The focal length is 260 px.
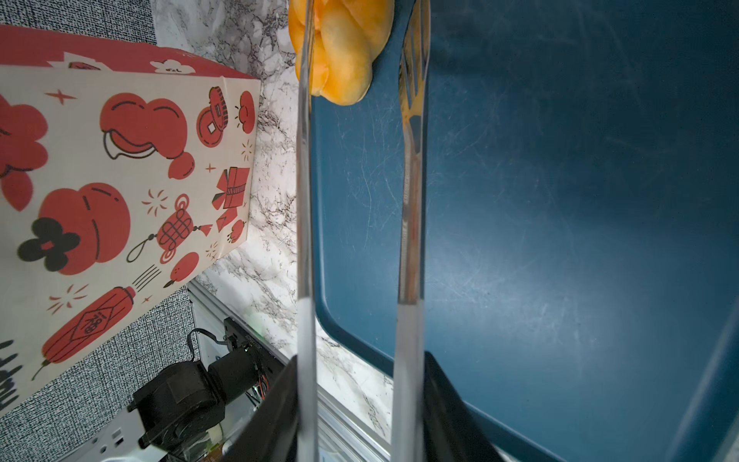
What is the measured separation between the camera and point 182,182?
24.5 cm

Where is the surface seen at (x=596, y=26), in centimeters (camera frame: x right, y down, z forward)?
(10.6, -8.2, 11.5)

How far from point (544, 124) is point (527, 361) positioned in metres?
0.13

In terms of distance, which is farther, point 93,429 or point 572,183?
point 93,429

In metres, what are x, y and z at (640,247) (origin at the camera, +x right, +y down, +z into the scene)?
(0.131, 0.010, 0.120)

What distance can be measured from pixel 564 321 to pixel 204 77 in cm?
31.6

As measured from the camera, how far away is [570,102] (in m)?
0.13

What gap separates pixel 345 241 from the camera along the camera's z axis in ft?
0.81

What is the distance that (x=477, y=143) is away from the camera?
155mm

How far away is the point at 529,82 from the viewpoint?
0.439ft

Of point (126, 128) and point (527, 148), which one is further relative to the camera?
point (126, 128)

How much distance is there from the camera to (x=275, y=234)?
1.097 ft

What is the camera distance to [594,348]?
0.14 meters

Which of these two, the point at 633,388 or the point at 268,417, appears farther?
the point at 633,388

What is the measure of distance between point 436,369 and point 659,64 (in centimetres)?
14.6

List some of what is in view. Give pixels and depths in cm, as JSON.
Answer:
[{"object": "knot roll", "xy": [344, 48], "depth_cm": 17.0}]

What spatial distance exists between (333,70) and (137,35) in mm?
541

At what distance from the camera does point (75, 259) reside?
0.617ft
